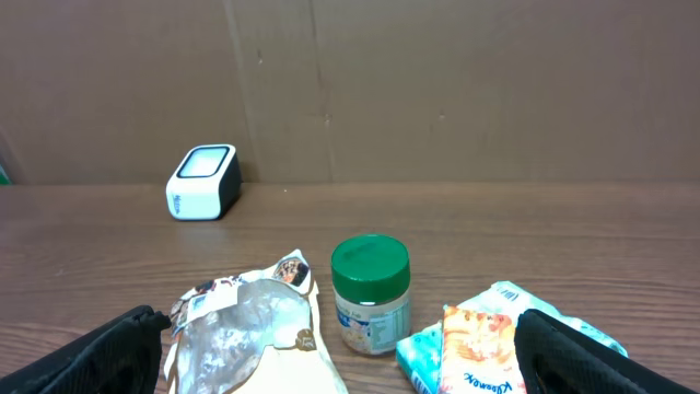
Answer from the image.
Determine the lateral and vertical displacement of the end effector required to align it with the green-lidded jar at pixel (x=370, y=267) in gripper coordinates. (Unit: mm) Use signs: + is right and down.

[18, 99]

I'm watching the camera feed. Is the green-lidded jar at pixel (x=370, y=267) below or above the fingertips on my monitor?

above

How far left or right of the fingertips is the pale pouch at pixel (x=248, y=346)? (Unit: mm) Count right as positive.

-82

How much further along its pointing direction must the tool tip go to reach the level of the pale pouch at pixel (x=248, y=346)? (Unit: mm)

141

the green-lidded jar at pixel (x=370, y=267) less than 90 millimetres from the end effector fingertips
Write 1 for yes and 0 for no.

0

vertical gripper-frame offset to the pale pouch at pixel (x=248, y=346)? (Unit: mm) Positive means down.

163

